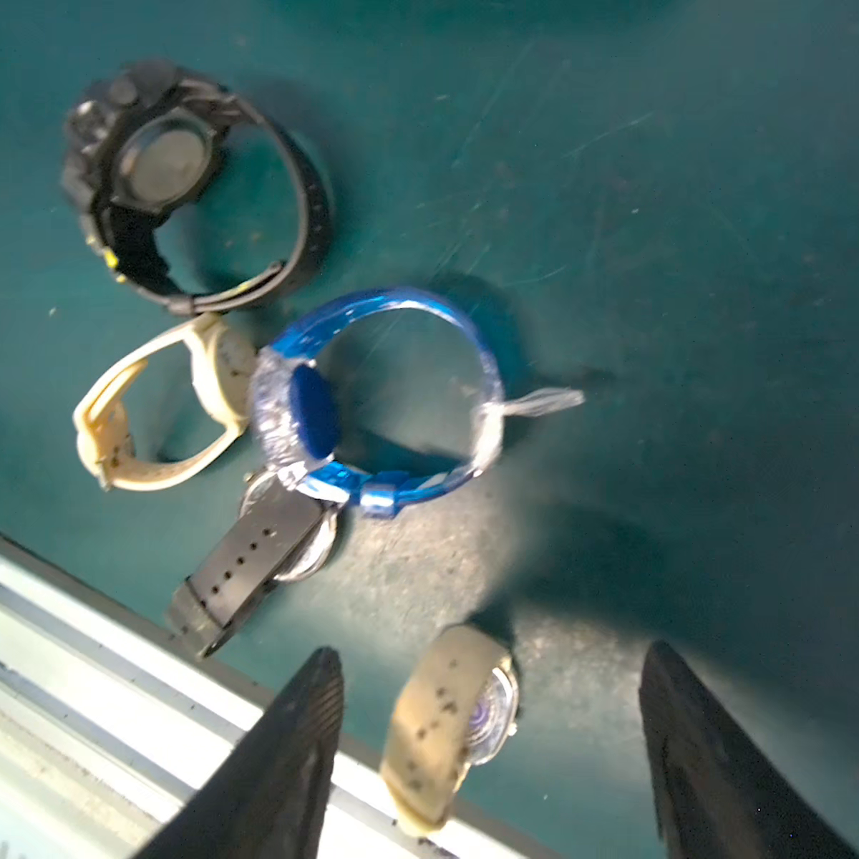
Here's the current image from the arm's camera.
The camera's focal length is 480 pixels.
Q1. How far must the end effector move forward until its tips are level with the cream strap near x=220, y=350 (meters)?
A1. Measured along the approach axis, the fingertips are short of the cream strap near x=220, y=350 by 0.099m.

Q2. By how much, and which way, is the cream strap near x=220, y=350 off to the side of the gripper (meters)?
A2. The side offset from the fingertips to the cream strap near x=220, y=350 works out to 0.092m left.

Q3. The black watch near x=148, y=123 sideways from the fingers: how far (meters)?
A3. Compared with the fingertips, the black watch near x=148, y=123 sits off to the side by 0.107m left.

Q4. How far does the black watch near x=148, y=123 lie from the point of view of this shot (meters)?
A4. The black watch near x=148, y=123 appears at a camera distance of 0.155m.

Q5. How much up or down, in gripper terms, separates the jaws' aim from the cream strap near x=220, y=350 (meters)?
A5. Relative to where the jaws point in the wrist view, the cream strap near x=220, y=350 is 0.031m up.

